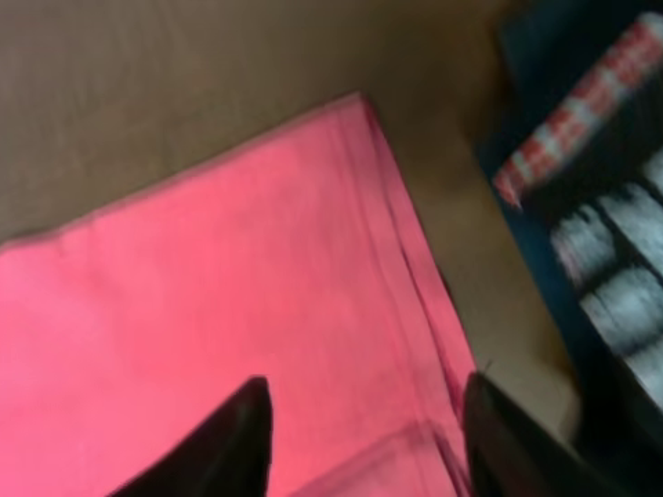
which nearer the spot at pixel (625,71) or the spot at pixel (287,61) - The spot at pixel (625,71)
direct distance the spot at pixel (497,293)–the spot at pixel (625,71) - 11 centimetres
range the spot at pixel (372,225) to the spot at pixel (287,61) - 9 centimetres
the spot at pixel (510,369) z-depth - 20 centimetres
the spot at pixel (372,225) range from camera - 22 centimetres
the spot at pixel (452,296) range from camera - 21 centimetres
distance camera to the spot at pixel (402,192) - 22 centimetres
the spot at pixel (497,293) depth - 21 centimetres
